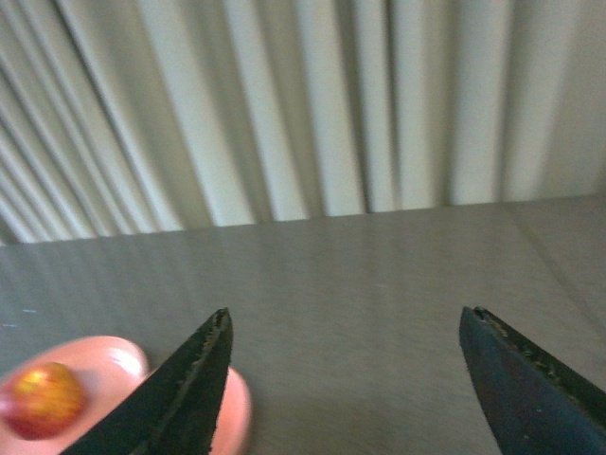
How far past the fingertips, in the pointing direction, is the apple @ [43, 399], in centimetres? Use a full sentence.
Along the gripper's pointing direction, the apple @ [43, 399] lies ahead of the fingertips by 17.2 centimetres.
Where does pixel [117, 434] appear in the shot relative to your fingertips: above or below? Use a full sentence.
Pixel [117, 434] appears below the fingertips in the shot.
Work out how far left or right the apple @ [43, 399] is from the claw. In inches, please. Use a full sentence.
The horizontal offset in the image from the tool tip to the apple @ [43, 399] is 11.0 inches to the left.
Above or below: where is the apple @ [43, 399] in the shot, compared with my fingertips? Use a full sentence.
In the shot, the apple @ [43, 399] is below the fingertips.
